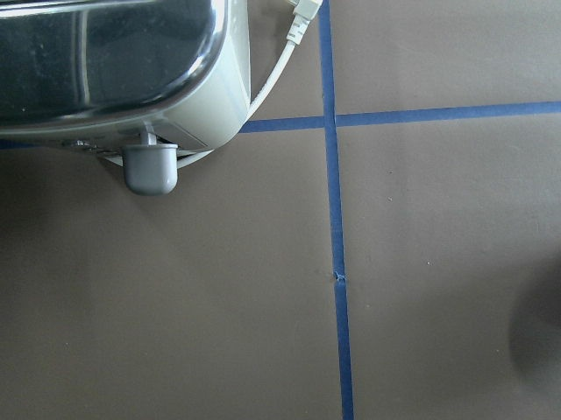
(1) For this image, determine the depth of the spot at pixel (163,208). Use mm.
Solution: Estimated at 342 millimeters.
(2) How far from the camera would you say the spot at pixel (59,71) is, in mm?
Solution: Around 157 millimeters.
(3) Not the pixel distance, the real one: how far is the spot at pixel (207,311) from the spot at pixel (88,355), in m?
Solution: roughly 0.107 meters
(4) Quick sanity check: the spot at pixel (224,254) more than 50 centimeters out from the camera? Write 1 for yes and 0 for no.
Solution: 0
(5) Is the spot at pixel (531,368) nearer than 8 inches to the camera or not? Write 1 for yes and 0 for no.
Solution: 0
